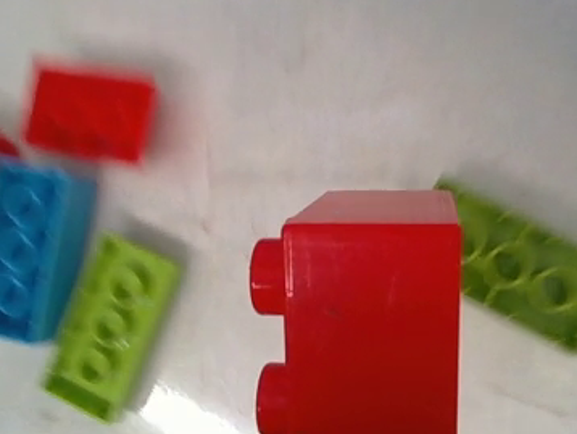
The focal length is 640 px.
(1) A rope from the camera is just long enough to reach the blue brick at (37, 208). Would it reach the red lego at (360, 273) too?
Solution: yes
(2) If the camera were focused on the lime brick at (123, 294), would switching to the red lego at (360, 273) mean focusing nearer?
Solution: yes
(3) To narrow the gap between the red lego at (360, 273) and the lime brick at (123, 294) by nudging only the lime brick at (123, 294), which side of the lime brick at (123, 294) do you touch, left or right, in the camera's view?
Solution: left
(4) If this photo is mirrored horizontally, which side of the red lego at (360, 273) will the blue brick at (37, 208) be on, left or right?
Solution: right
